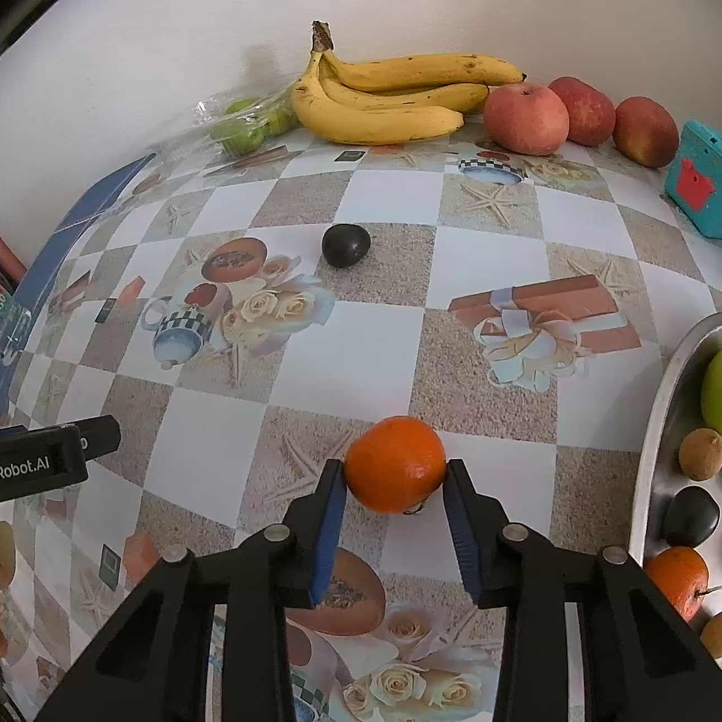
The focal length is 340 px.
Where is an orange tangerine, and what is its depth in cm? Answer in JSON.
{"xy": [396, 464], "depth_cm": 10.4}
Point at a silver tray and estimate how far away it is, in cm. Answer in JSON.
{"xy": [665, 400], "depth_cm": 10.1}
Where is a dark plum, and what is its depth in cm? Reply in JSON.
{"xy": [346, 246], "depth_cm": 17.0}
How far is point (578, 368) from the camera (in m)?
0.144
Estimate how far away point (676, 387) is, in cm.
10.6
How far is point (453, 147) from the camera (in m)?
0.231
